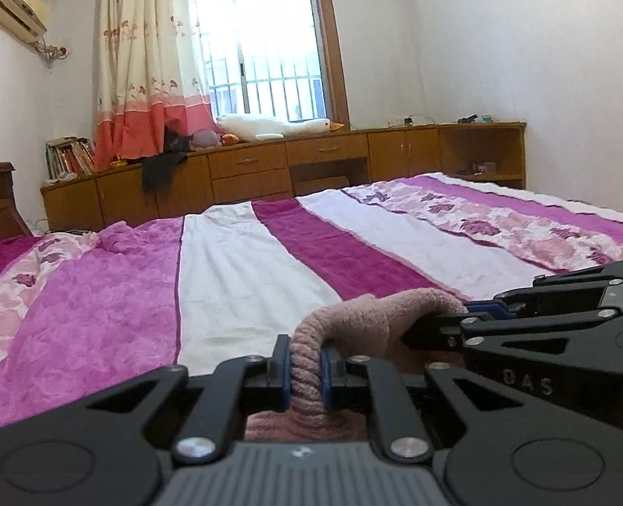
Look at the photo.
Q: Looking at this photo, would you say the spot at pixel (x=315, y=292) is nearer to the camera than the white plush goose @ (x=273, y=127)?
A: yes
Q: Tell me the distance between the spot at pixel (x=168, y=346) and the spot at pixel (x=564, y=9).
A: 2.46 m
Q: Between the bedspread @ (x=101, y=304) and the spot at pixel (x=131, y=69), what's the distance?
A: 2.13 m
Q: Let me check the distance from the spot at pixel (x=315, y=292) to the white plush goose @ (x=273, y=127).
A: 2.15 m
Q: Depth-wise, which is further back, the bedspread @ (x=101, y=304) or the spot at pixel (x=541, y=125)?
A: the spot at pixel (x=541, y=125)
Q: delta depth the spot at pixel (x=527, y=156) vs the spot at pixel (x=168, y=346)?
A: 1.55 m
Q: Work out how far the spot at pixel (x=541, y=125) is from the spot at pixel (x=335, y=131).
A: 1.46 m
